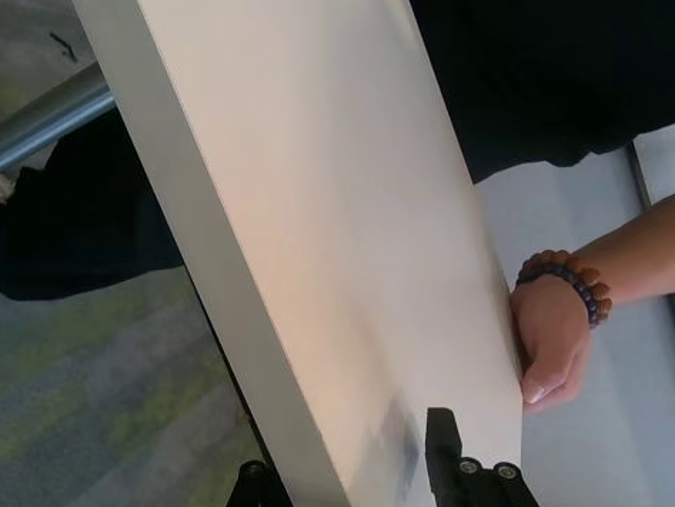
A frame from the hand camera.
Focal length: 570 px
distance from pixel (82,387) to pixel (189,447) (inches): 12
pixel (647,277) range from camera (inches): 18
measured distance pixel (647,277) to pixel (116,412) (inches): 38
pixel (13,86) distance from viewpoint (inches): 43
